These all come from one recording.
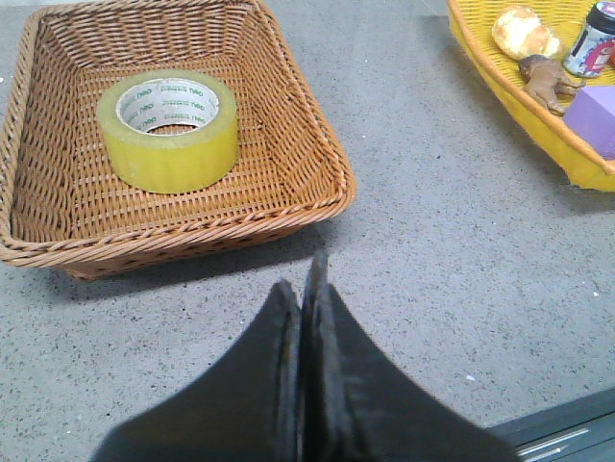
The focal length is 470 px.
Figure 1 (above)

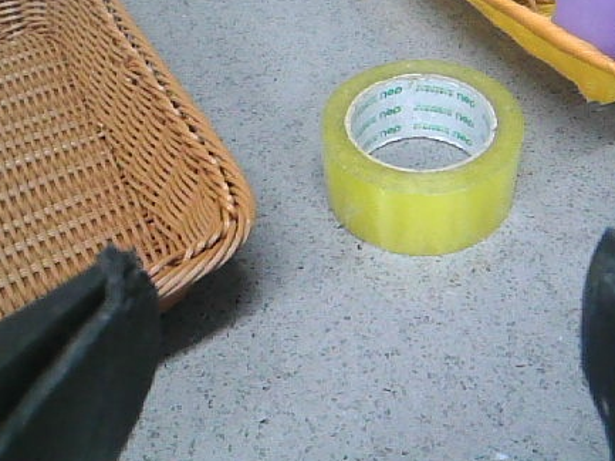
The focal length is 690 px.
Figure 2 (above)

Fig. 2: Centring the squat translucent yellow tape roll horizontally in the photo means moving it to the left.
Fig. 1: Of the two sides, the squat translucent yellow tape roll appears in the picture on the left.
